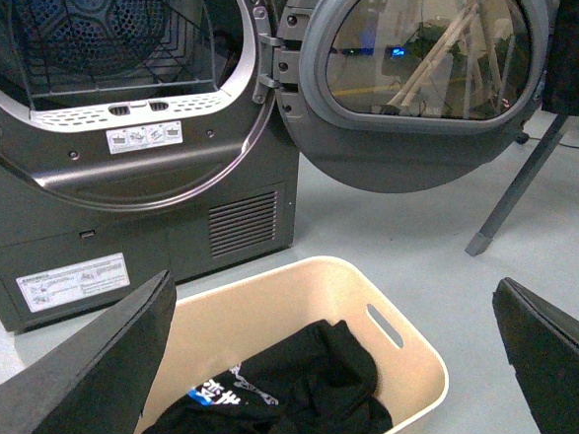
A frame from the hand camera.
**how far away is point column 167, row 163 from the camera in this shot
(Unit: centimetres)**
70.9 cm

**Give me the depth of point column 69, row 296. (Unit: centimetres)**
74.0 cm

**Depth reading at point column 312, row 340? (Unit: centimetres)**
57.2 cm

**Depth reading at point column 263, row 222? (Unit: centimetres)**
87.7 cm

